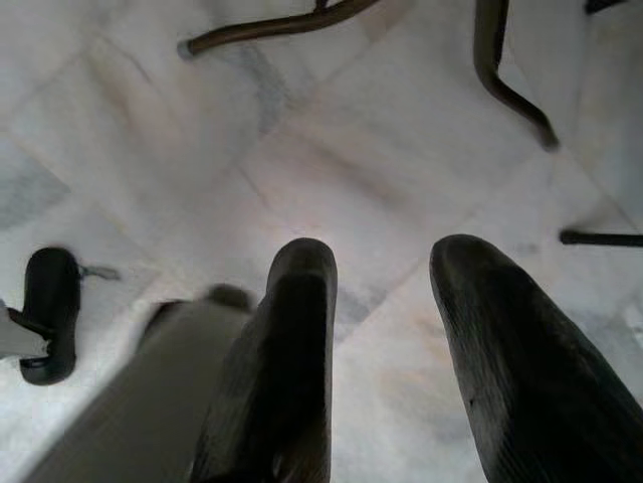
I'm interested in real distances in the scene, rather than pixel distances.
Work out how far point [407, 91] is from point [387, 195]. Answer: Just about 17.3 cm.
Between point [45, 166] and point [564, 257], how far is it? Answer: That's roughly 83.8 cm.
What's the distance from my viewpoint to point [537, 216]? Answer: It's about 69.3 cm away.
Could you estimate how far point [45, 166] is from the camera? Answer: 58.6 cm from the camera.
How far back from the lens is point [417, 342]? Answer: I'd say 66.1 cm.
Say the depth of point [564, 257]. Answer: It's roughly 70.2 cm from the lens.
